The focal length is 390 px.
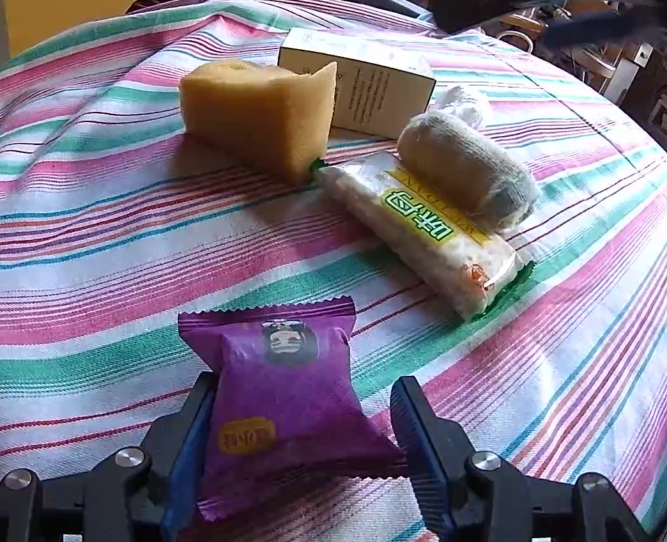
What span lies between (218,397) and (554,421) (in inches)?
5.20

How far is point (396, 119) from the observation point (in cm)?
24.2

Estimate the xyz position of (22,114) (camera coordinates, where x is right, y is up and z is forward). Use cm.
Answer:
(-22.1, 11.5, 20.0)

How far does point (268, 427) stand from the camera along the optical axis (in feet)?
0.31

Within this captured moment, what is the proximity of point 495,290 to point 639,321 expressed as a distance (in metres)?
0.13

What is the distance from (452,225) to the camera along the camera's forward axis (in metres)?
0.17

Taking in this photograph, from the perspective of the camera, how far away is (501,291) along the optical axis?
0.539 ft

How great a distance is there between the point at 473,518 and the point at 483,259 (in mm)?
119

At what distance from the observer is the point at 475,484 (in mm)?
71

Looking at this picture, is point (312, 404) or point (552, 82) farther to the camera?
point (552, 82)

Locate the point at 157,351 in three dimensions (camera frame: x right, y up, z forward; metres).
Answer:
(-0.061, -0.028, 0.125)

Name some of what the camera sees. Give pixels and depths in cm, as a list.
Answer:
- cream box [367,85]: 22.5 cm
- cracker pack [421,232]: 16.3 cm
- purple snack packet [287,389]: 9.8 cm
- rolled sock [466,169]: 18.1 cm
- yellow sponge [262,114]: 16.9 cm

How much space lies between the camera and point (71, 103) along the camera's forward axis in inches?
8.51

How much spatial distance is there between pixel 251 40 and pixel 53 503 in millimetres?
393

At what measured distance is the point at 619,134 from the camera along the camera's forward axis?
434mm

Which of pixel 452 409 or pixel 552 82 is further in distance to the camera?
pixel 552 82

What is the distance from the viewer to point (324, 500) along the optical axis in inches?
4.11

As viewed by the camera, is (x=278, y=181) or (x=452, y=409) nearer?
(x=452, y=409)
